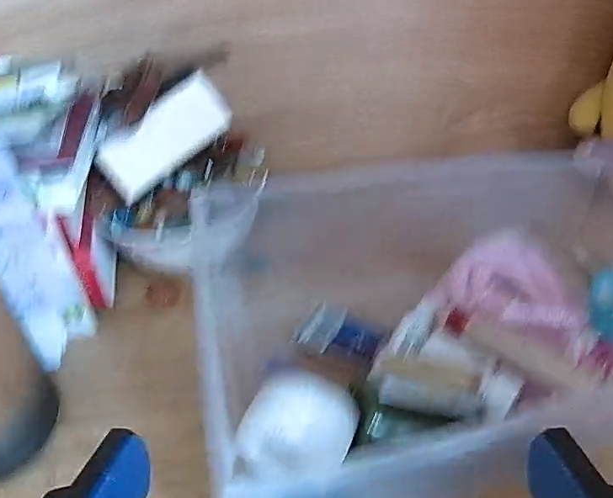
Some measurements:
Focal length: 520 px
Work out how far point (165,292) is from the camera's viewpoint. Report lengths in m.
0.308 m
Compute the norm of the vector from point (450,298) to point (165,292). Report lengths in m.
0.168 m
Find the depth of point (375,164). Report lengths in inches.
15.8 in
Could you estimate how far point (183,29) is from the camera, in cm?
30.6 cm
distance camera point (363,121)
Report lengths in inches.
14.9 in
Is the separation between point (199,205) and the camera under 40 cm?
yes
